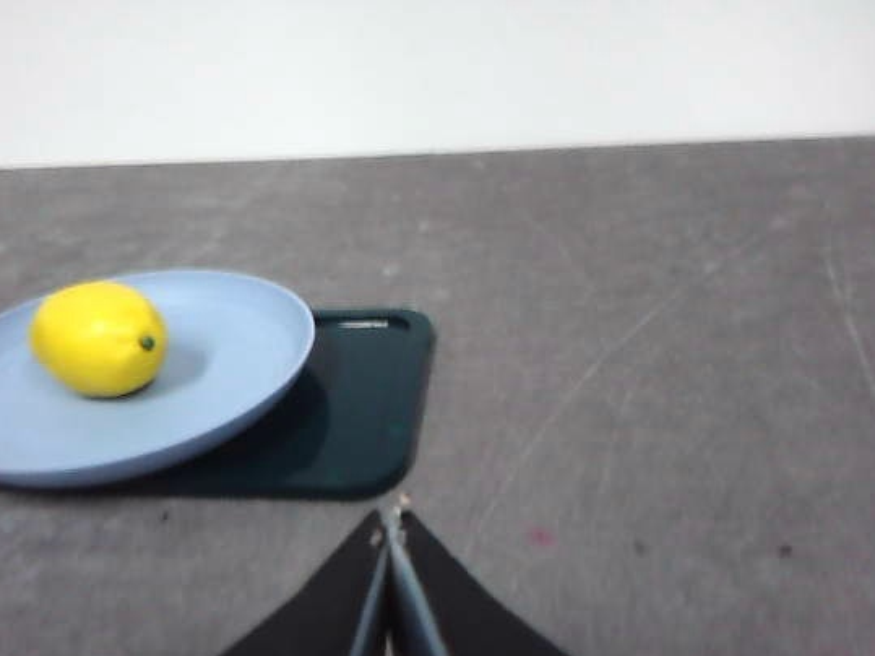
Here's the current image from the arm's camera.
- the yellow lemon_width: 6.6 centimeters.
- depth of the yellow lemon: 34.8 centimeters.
